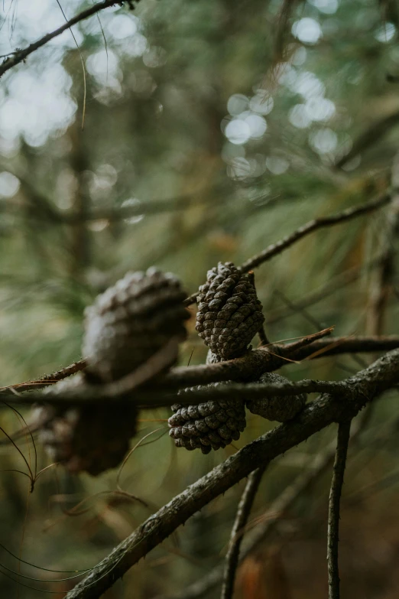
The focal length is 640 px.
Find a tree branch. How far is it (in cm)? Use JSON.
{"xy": [305, 232], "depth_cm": 58.6}
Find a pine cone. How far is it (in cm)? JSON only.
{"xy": [133, 323], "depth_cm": 33.6}
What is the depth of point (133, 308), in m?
0.34
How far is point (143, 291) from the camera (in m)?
0.34
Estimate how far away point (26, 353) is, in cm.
78.3
